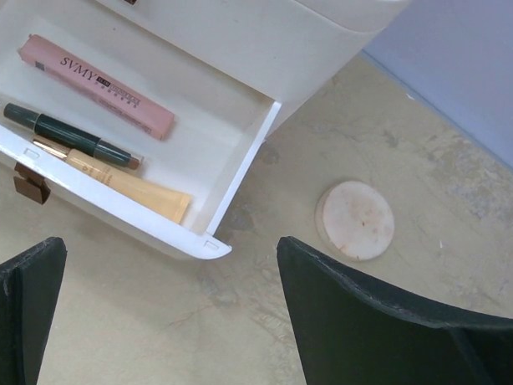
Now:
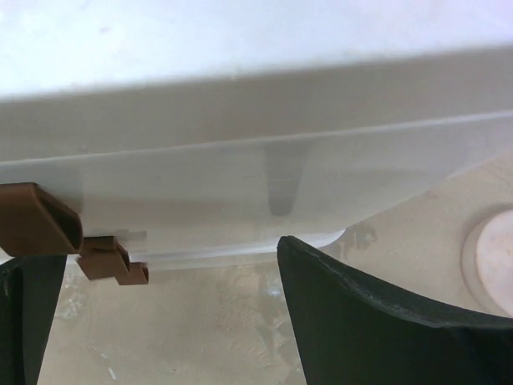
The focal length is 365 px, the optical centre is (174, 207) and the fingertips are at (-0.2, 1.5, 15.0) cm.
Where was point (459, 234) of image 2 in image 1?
[315, 198]
